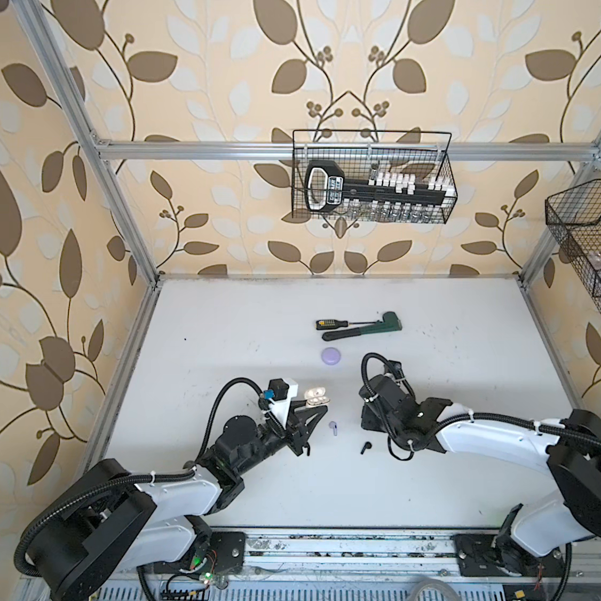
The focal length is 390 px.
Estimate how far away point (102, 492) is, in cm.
44.0
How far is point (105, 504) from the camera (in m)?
0.487
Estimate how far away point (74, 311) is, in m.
0.879
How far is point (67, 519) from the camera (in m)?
0.441
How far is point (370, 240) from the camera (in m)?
1.159
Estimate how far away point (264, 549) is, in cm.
76.3
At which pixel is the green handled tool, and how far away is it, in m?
(338, 329), 1.091 m
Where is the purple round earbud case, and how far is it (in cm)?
(331, 355), 104.0 cm
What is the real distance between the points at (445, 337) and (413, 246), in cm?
28.8
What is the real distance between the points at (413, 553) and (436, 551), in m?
0.044
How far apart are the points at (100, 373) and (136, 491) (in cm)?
59.9
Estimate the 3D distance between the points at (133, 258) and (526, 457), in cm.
112.0
